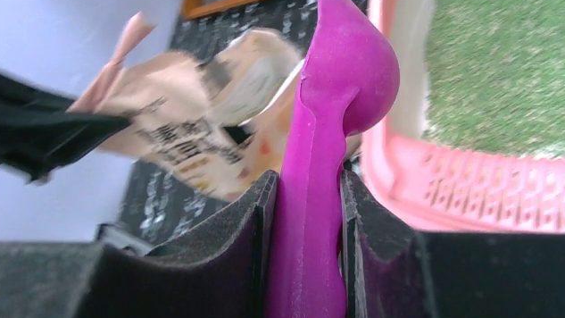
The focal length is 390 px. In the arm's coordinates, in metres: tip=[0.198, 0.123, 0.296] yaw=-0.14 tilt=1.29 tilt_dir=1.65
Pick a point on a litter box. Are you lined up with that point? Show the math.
Litter box: at (451, 189)
Where the gripper would land, going straight down: (309, 179)
Offset right in the picture ~ -0.015 m (as if seen from straight overhead; perspective puts the point's pixel right of the landing spot)
Offset up in the picture ~ 0.029 m (as if seen from straight overhead; perspective puts the point's pixel below the landing spot)
Picture right, in the arm's axes = (cos(yaw), sin(yaw)) = (cos(-0.14), sin(-0.14)) = (0.990, -0.140)
Picture up, in the arm's axes = (-sin(yaw), cos(yaw)) = (0.140, 0.990)
Move = offset right * picture right + offset up * picture up = -0.015 * (0.990, -0.140) + 0.029 * (0.140, 0.990) = (-0.011, 0.031) m
Target = tip + move = (0.198, 0.123) + (-0.011, 0.031) = (0.187, 0.154) m
Distance to move = sqrt((-0.011)**2 + 0.031**2) = 0.033 m
Lined up (within 0.02 m)? 0.033 >= 0.02, so no
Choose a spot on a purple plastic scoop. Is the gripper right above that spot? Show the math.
Purple plastic scoop: at (349, 82)
Where the gripper would land, going straight down: (309, 179)
Offset right in the picture ~ 0.010 m
Offset up in the picture ~ 0.044 m
Picture right, in the arm's axes = (cos(yaw), sin(yaw)) = (cos(-0.14), sin(-0.14)) = (0.990, -0.140)
Picture up, in the arm's axes = (-sin(yaw), cos(yaw)) = (0.140, 0.990)
Move = offset right * picture right + offset up * picture up = 0.010 * (0.990, -0.140) + 0.044 * (0.140, 0.990) = (0.016, 0.042) m
Target = tip + move = (0.198, 0.123) + (0.016, 0.042) = (0.214, 0.165) m
Distance to move = sqrt(0.016**2 + 0.042**2) = 0.045 m
Lined up (within 0.02 m)? 0.045 >= 0.02, so no
